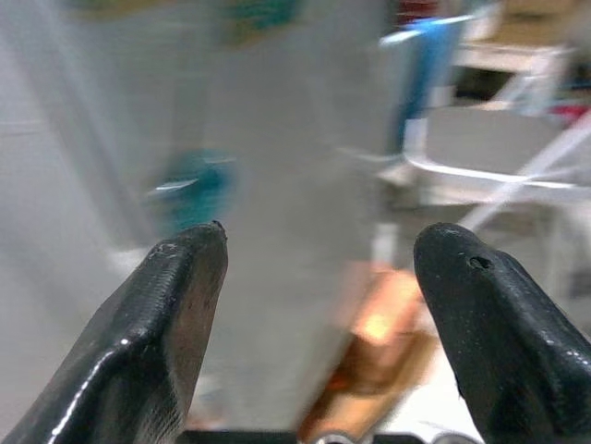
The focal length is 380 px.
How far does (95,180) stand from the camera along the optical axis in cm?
24.2

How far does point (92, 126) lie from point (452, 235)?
0.21 m

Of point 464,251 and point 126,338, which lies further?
point 464,251

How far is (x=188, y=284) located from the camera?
70 mm

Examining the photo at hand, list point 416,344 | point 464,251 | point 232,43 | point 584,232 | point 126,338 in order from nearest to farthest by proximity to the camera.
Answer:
point 126,338, point 464,251, point 232,43, point 584,232, point 416,344

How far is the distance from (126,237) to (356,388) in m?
0.75

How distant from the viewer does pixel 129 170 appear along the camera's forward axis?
236 mm

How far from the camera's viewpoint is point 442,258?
8.9 centimetres

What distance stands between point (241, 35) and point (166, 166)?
113 millimetres

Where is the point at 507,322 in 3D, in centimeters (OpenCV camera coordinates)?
(3.6, 1.7, 6.3)

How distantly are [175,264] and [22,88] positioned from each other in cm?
20.7

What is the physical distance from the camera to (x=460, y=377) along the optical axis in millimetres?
80

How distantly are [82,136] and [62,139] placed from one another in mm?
18

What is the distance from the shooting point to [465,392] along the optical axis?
0.08 metres

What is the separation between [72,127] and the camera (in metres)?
0.22

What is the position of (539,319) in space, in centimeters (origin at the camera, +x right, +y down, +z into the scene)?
(4.0, 1.6, 6.1)

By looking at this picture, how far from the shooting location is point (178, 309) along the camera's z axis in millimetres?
65

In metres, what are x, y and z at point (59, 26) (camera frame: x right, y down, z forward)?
(-0.118, -0.098, 0.184)

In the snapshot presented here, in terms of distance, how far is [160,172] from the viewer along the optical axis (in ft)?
0.82

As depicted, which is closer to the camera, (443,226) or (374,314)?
(443,226)

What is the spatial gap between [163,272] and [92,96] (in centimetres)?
18.2

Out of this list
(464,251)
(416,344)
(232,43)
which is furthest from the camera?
(416,344)

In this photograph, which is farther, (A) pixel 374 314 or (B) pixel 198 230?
(A) pixel 374 314
